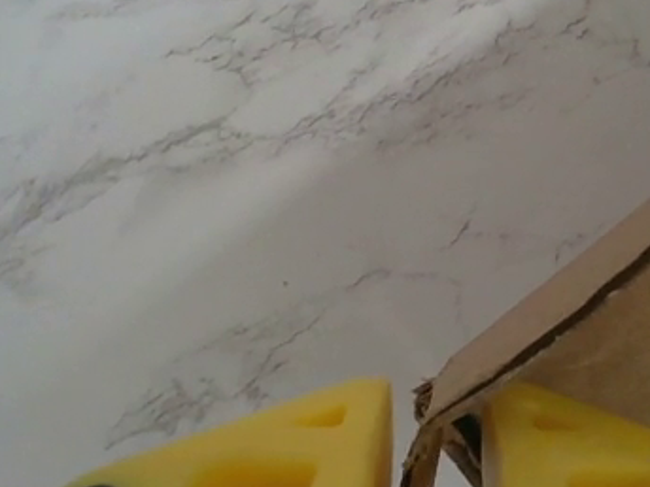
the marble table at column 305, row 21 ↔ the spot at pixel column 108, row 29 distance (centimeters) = 11.0
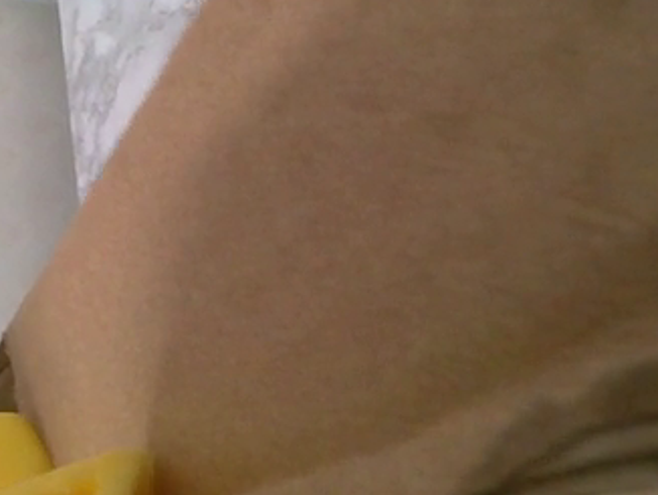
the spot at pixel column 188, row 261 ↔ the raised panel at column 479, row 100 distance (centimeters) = 3.9
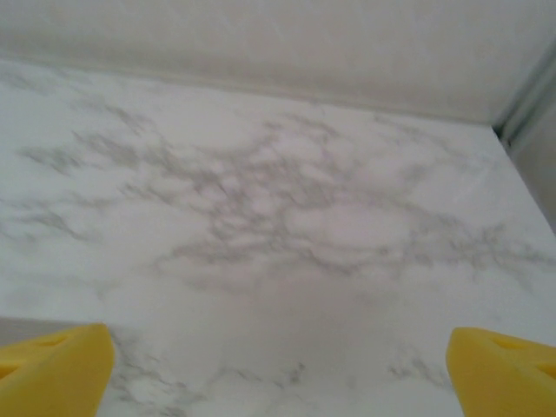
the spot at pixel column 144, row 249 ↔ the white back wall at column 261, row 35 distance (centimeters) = 31.1
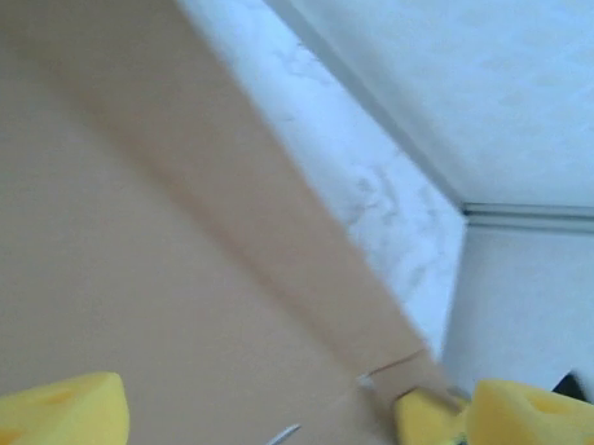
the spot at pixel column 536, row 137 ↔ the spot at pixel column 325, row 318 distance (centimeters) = 38.9
